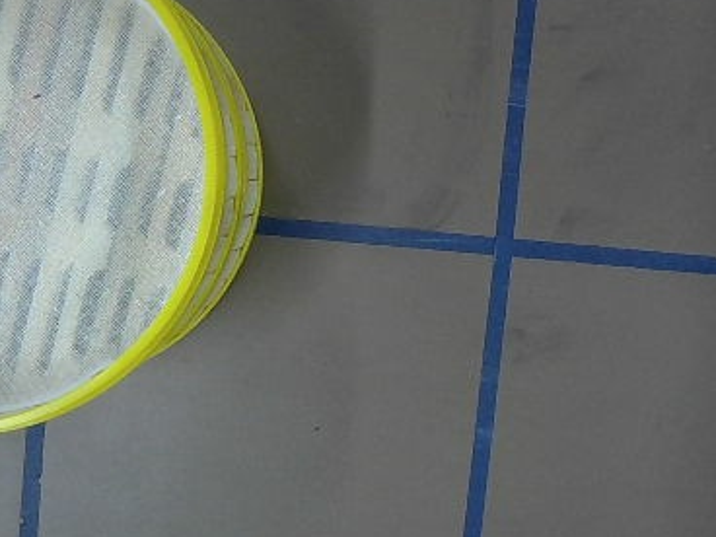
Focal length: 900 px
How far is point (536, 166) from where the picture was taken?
0.483 m

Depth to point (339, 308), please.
0.491 m

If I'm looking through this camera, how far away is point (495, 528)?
0.501 m

